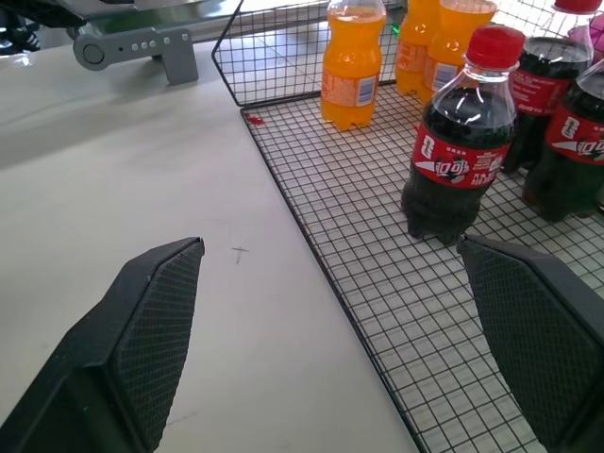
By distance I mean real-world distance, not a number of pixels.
The Euclidean distance from pixel [279, 268] to pixel [570, 135] measures 238mm.
The image puts pixel [506, 199] at a depth of 347mm.
The range from the camera to pixel [570, 135] is 272mm.
